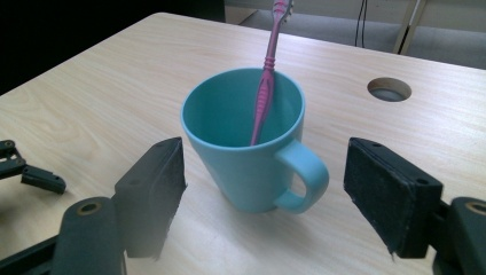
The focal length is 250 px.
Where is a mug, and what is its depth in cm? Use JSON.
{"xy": [252, 170], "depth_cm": 16.2}
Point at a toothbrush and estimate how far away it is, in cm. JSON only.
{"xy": [267, 85], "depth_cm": 19.3}
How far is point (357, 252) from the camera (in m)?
0.19
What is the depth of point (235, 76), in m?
0.21
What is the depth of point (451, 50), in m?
1.37
